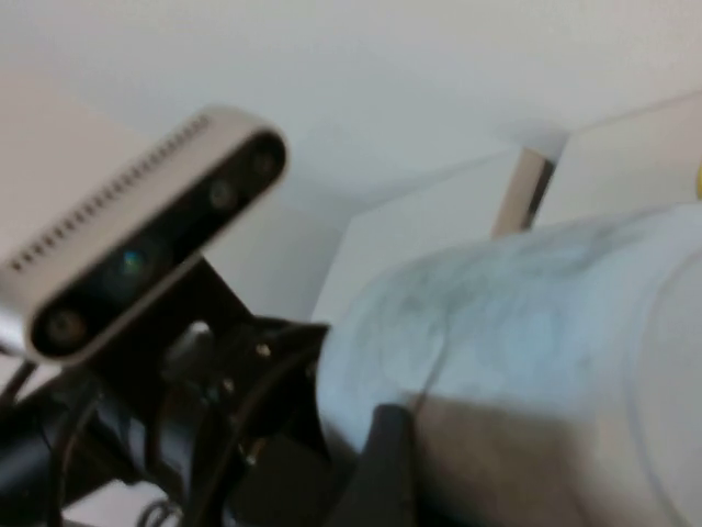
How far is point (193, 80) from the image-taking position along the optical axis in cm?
103.0

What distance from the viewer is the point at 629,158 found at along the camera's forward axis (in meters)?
0.62

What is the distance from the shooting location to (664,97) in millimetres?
598

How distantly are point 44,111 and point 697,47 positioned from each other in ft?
3.93

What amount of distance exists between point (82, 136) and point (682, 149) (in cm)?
115.1

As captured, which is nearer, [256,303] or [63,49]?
[63,49]

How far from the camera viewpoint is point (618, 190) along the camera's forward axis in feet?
2.02

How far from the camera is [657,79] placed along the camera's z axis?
577mm

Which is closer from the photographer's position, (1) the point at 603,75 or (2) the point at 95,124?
(1) the point at 603,75

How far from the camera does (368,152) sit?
3.416 ft

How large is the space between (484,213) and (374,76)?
0.22 metres

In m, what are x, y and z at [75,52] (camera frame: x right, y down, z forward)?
(-0.456, -0.376, 1.118)

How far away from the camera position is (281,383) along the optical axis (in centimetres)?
18.3

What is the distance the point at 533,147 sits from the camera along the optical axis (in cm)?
80.7

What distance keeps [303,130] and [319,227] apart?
23.36 inches

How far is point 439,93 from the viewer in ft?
2.53

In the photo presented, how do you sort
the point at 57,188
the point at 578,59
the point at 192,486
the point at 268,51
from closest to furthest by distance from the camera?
the point at 192,486 → the point at 578,59 → the point at 268,51 → the point at 57,188

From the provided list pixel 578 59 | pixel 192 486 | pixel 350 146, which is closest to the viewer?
pixel 192 486

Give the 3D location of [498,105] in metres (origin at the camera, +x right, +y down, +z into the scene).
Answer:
(0.166, -0.191, 0.743)

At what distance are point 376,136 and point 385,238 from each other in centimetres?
25.0

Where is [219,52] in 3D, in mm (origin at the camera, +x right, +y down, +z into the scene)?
(-173, -303, 899)

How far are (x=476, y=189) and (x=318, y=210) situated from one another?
664 mm
